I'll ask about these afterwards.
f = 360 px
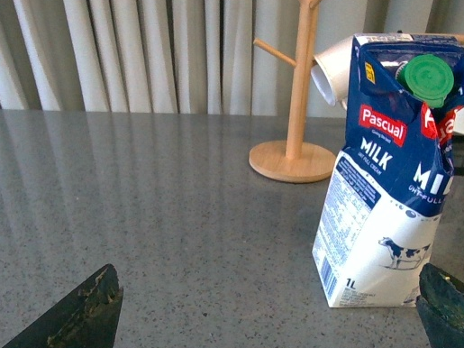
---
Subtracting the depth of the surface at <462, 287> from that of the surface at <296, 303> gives 206mm.
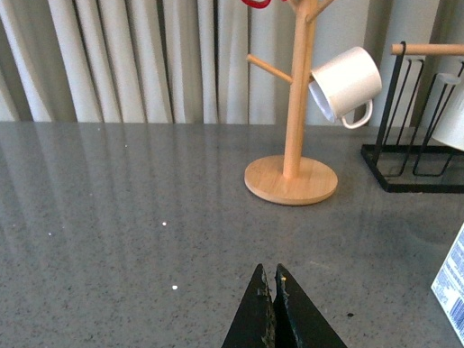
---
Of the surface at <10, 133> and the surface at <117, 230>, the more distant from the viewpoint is the surface at <10, 133>.
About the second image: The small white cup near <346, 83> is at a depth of 412mm.
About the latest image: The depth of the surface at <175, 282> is 331mm.
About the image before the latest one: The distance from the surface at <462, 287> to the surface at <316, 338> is 199mm.
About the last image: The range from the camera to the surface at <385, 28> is 634mm.
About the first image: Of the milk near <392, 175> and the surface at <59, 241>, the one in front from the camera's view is the milk near <392, 175>.
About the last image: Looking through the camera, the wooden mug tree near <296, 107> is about 439mm away.
